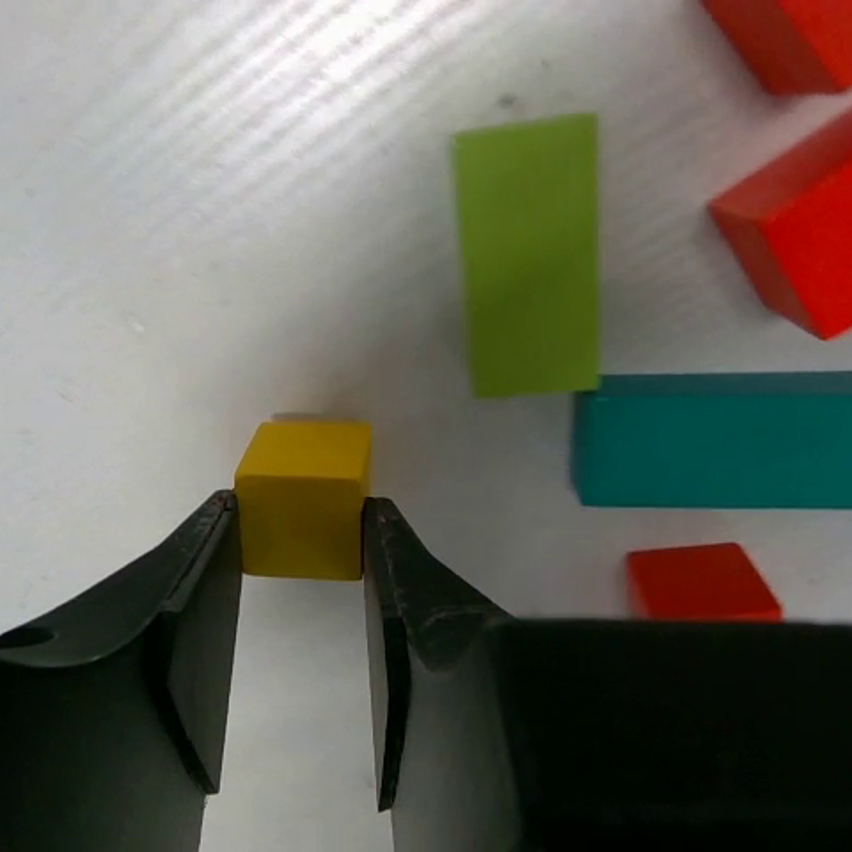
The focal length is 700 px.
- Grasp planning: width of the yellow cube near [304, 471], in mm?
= 24
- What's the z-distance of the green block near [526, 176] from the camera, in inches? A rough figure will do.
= 5
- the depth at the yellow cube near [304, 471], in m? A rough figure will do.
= 0.13
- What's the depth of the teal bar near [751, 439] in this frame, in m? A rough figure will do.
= 0.13
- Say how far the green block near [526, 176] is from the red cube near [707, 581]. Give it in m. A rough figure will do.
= 0.09
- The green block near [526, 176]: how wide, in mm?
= 24
